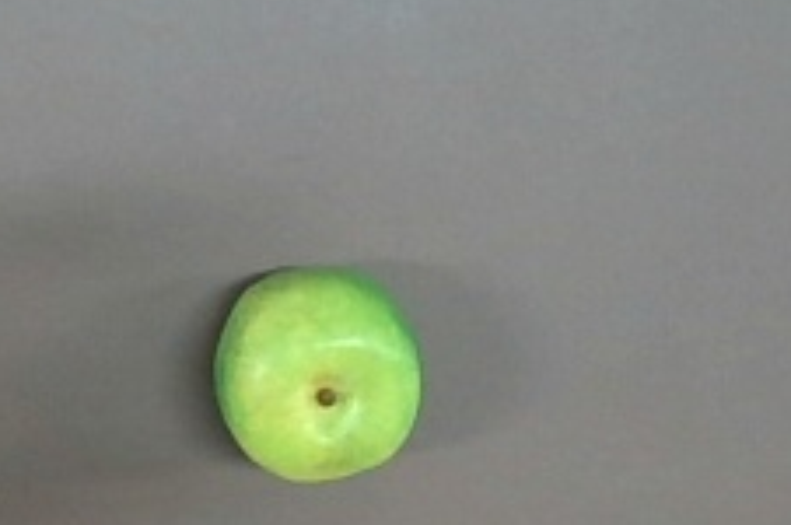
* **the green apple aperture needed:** 0.076 metres
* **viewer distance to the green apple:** 0.501 metres
